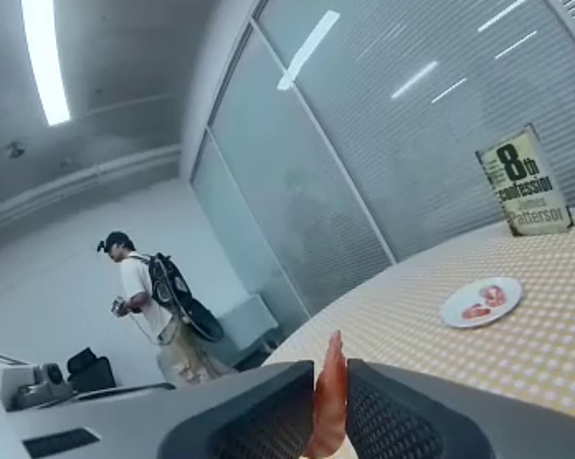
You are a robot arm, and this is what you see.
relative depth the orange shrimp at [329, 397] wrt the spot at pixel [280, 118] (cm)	-138.3
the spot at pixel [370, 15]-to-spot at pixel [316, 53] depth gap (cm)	28.3
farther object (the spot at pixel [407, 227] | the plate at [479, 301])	spot at pixel [407, 227]
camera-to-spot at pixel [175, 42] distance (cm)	218.5
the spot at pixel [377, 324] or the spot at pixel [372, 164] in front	spot at pixel [377, 324]
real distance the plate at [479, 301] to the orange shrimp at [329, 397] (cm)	42.4
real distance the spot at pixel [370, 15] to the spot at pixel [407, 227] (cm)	95.7
